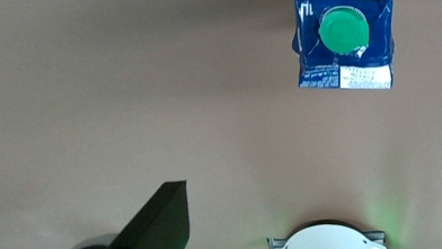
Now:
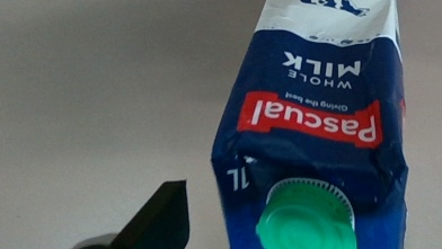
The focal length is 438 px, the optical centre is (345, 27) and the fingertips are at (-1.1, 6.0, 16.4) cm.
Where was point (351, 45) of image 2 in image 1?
out of view
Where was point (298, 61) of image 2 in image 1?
out of view
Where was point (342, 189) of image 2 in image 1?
[361, 10]
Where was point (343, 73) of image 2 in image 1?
out of view
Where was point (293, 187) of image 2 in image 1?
[337, 9]
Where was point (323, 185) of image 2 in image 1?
[351, 9]
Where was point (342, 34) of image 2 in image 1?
out of view
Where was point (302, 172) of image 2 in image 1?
[341, 4]
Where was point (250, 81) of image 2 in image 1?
out of view
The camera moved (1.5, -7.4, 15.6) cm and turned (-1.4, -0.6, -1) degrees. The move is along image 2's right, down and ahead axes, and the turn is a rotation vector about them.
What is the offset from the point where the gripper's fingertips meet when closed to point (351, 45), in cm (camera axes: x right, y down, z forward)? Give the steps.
Match in image 1: out of view, so can't triangulate
Estimated depth ≈ 20.9 cm
Right of the camera = (x - centre x) · depth / focal length = (351 - 345) · 20.9 / 438 = 0.3 cm
Down from the camera = (y - centre y) · depth / focal length = (45 - 27) · 20.9 / 438 = 0.9 cm
Offset = (right, down, depth) - fingertips = (0.3, 0.9, 20.9) - (-1.1, 6.0, 16.4) = (1.4, -5.1, 4.5) cm
Between the fingers? no
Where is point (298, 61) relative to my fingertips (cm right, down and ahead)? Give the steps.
Match in image 1: out of view, so can't triangulate
Estimated depth ≈ 19.5 cm
Right of the camera = (x - centre x) · depth / focal length = (298 - 345) · 19.5 / 438 = -2.1 cm
Down from the camera = (y - centre y) · depth / focal length = (61 - 27) · 19.5 / 438 = 1.5 cm
Offset = (right, down, depth) - fingertips = (-2.1, 1.5, 19.5) - (-1.1, 6.0, 16.4) = (-1.0, -4.5, 3.1) cm
Between the fingers? no
